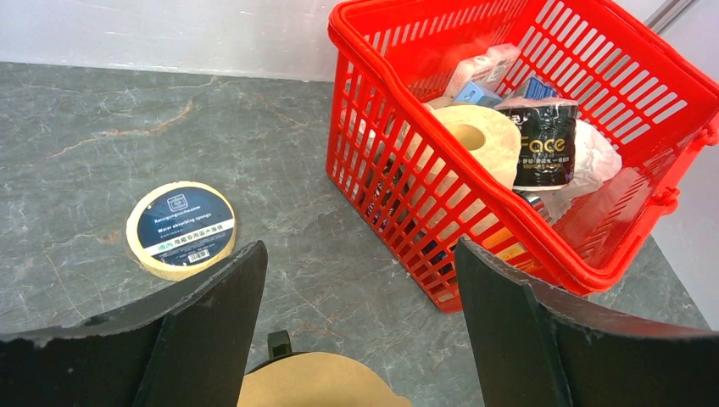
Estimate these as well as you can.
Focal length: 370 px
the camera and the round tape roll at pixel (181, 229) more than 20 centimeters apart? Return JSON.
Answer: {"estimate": true}
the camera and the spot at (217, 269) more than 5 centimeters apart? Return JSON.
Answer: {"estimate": true}
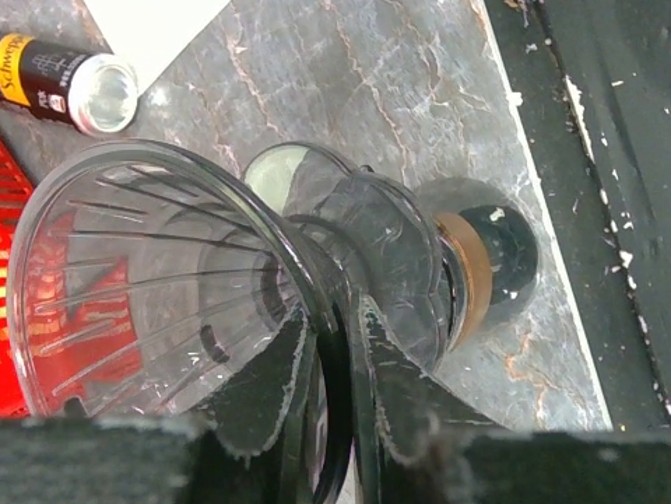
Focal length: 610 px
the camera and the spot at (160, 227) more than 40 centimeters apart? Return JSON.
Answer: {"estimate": false}
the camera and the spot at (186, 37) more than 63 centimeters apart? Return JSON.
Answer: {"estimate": false}
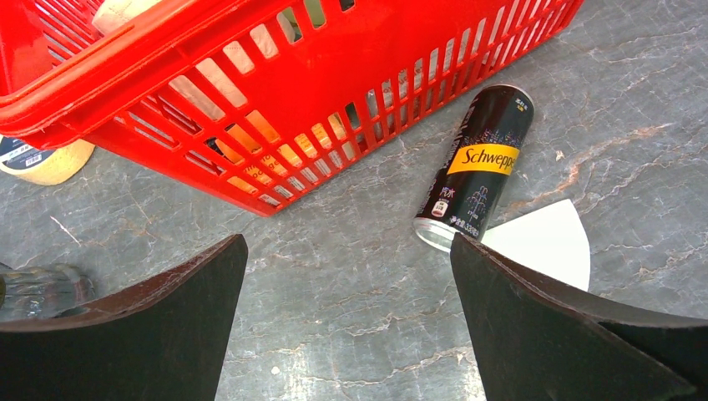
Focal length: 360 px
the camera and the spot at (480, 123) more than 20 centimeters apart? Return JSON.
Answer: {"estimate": true}
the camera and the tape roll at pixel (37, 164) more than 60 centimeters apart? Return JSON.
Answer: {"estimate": false}
